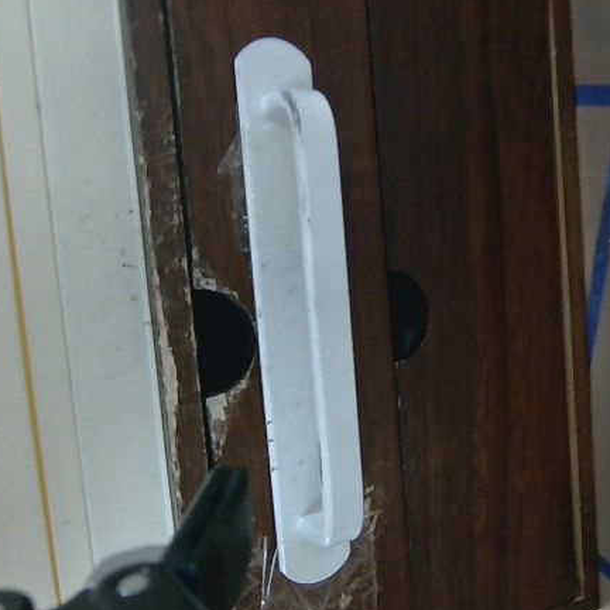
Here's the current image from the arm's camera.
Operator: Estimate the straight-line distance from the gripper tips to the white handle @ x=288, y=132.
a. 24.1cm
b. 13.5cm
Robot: b
